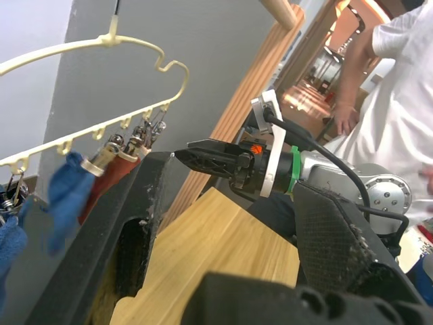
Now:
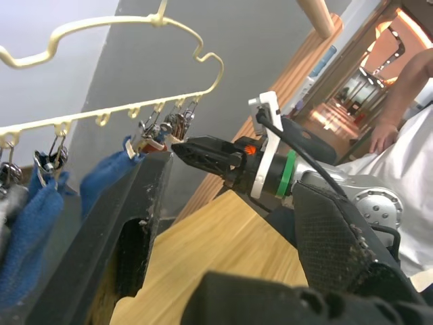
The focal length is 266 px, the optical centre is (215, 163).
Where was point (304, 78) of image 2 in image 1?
[273, 71]
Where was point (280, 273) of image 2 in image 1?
[270, 264]
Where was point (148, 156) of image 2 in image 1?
on the gripper
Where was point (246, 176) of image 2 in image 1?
moved
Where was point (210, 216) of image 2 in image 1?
[195, 217]
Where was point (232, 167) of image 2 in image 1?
moved
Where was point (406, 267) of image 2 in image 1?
hidden
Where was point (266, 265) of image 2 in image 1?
[255, 259]
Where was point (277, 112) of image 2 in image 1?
moved
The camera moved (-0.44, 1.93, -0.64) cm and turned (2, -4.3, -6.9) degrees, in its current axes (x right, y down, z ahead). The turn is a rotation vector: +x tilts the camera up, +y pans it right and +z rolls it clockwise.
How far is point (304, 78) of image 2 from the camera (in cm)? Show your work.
Same point in image 1: (273, 71)
Lens distortion: small
With the camera's turn undone = (273, 71) rotated by (-2, 4.3, 6.9) degrees = (304, 88)
Parallax in y = 88 - 78 = 10 px
Pixels from centre = 88 - 163 = -75 px
Depth = (focal length · move down - pixels from centre · move ahead) / parallax = (266 · 1.93 - (-75) · (-0.64)) / 10 = (513.38 - 48) / 10 = 465.38 / 10 = 46.5 cm
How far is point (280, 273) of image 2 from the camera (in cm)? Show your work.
Same point in image 1: (270, 264)
Lens distortion: small
With the camera's turn undone = (270, 264) rotated by (-2, 4.3, 6.9) degrees = (278, 284)
Parallax in y = 284 - 273 = 11 px
Pixels from centre = 284 - 163 = 121 px
Depth = (focal length · move down - pixels from centre · move ahead) / parallax = (266 · 1.93 - 121 · (-0.64)) / 11 = (513.38 - (-77.44)) / 11 = 590.82 / 11 = 53.7 cm
